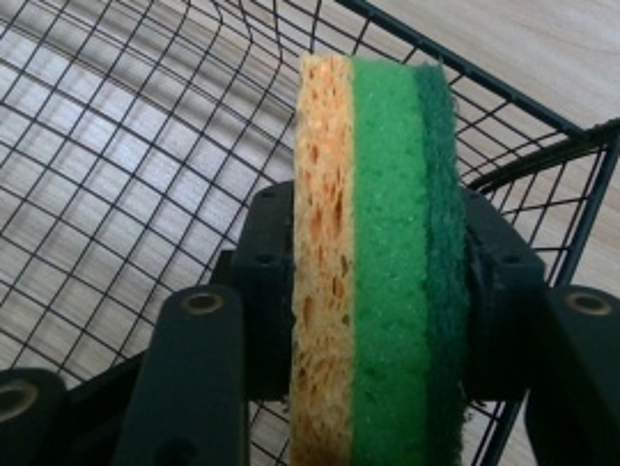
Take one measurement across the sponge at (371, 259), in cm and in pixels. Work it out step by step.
True size ≈ 2.6 cm
Endpoints: (295, 258), (461, 262)
Size in pixels = √((461 - 295)² + (262 - 258)²) = 166 px
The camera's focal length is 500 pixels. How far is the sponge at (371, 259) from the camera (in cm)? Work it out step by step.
Depth = focal length · true size / size in pixels = 500 · 2.6 / 166 = 7.8 cm
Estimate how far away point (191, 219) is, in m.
0.173
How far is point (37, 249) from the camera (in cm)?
16.5
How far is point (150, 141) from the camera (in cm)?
17.5
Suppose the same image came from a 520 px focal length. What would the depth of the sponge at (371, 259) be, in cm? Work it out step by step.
Depth = focal length · true size / size in pixels = 520 · 2.6 / 166 = 8.1 cm
